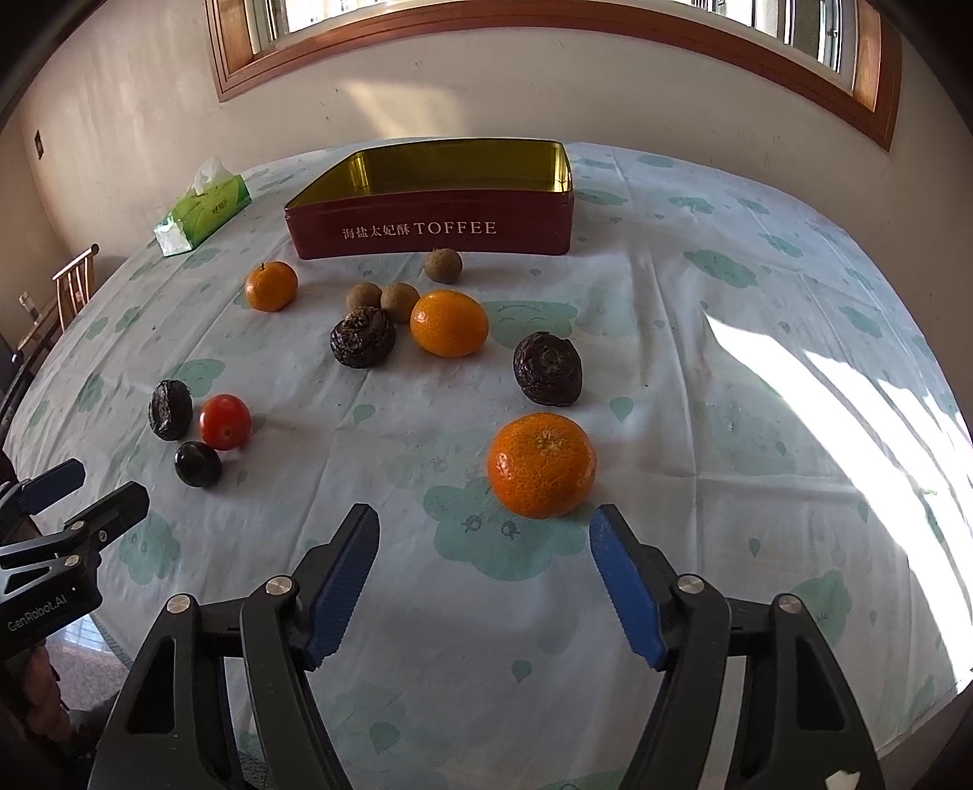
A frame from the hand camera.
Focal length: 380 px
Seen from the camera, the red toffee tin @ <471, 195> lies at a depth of 21.7 cm.
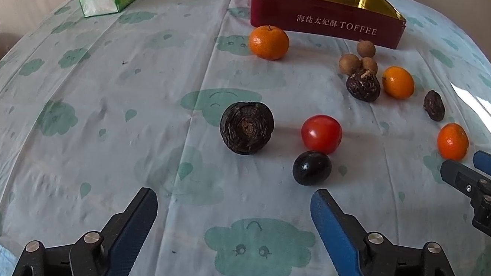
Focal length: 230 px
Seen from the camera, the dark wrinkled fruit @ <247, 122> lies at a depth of 15.6 cm.
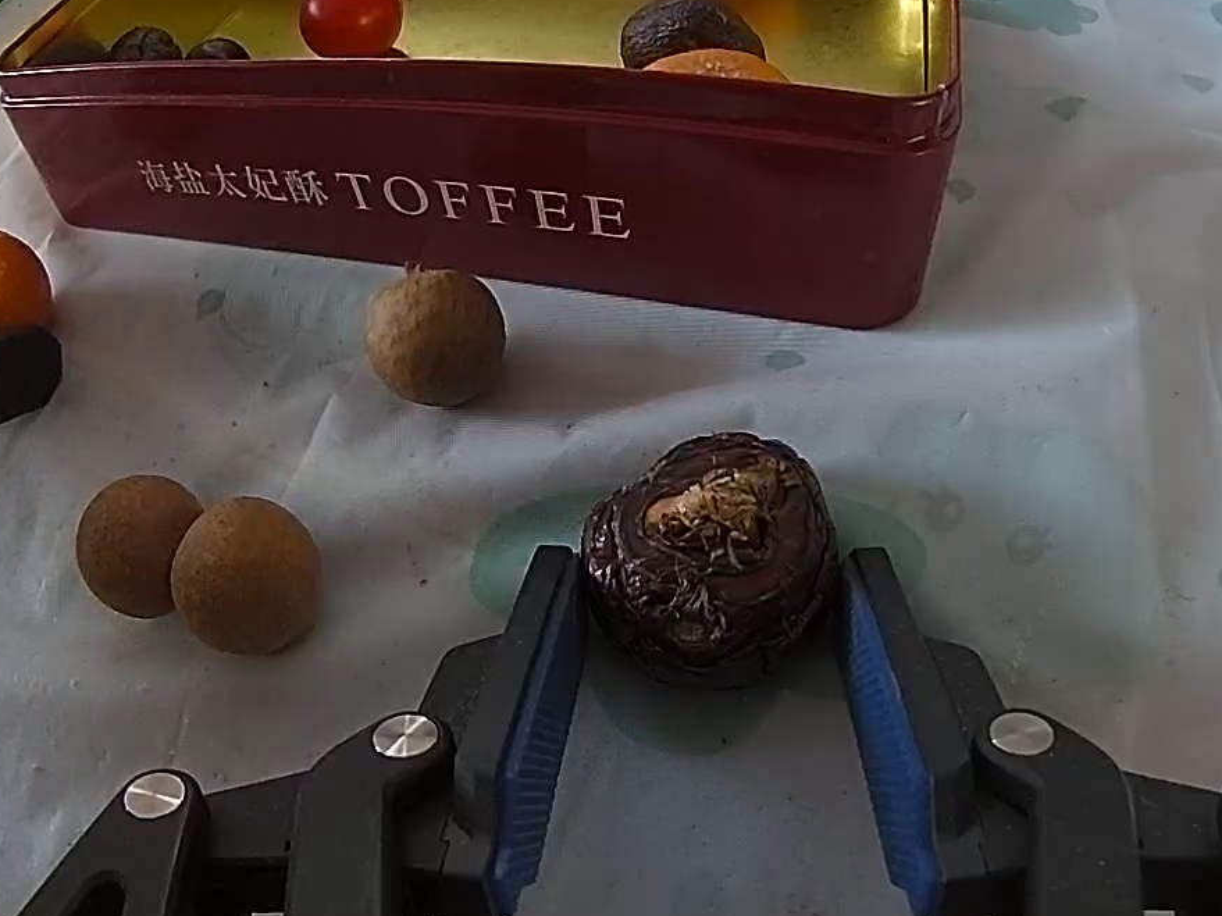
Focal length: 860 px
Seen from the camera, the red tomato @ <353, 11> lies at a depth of 21.0 cm.
